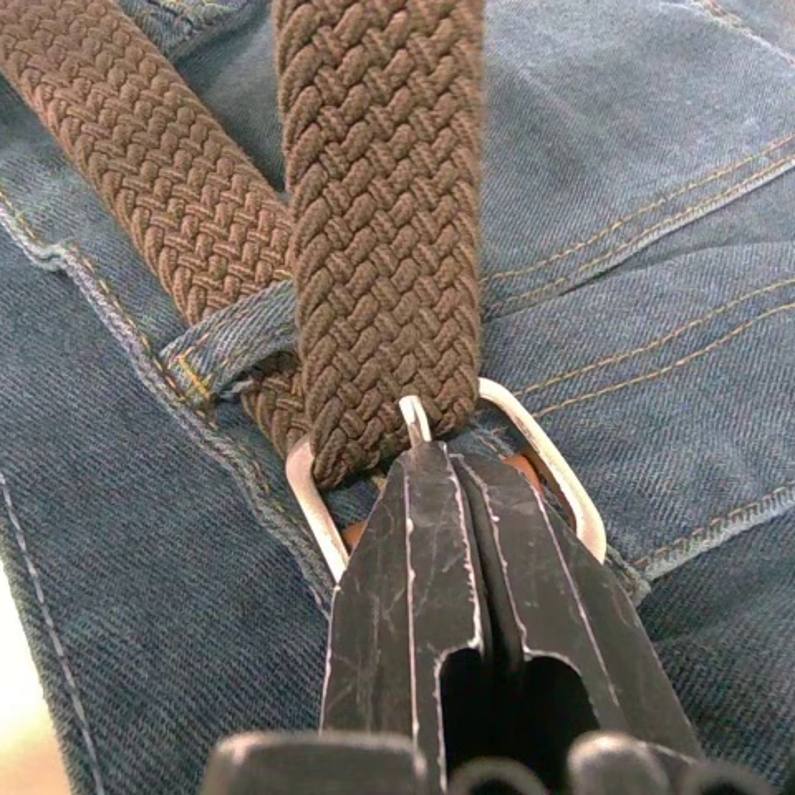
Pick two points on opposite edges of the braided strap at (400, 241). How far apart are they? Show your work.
Actual size ≈ 2.9 cm
Edges: (290, 241), (477, 241)
Apparent size = 477 - 290 = 187 px
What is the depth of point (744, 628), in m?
0.104
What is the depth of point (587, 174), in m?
0.175
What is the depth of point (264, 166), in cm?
15.6
